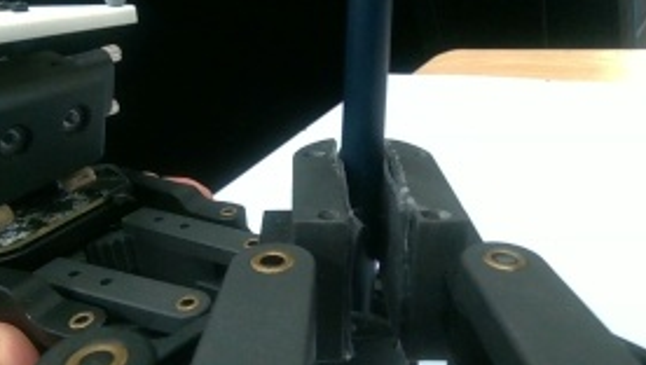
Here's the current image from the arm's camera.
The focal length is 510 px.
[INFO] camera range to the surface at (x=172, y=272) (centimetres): 15.4
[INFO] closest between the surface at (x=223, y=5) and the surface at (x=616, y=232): surface at (x=616, y=232)
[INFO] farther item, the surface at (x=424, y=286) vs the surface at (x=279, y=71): surface at (x=279, y=71)
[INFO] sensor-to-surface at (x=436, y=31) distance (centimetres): 146.6
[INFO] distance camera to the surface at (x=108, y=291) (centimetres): 12.4
